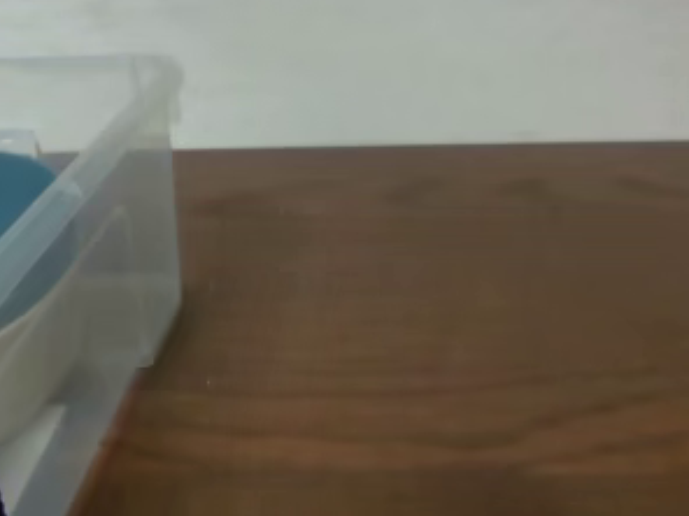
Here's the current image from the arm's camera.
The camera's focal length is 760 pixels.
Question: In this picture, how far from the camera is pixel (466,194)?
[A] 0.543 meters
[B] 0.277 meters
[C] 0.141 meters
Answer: A

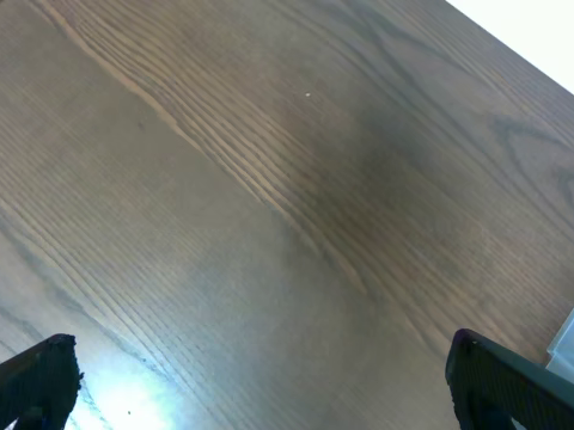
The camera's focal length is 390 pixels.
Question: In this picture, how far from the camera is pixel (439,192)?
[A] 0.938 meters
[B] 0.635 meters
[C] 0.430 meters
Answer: C

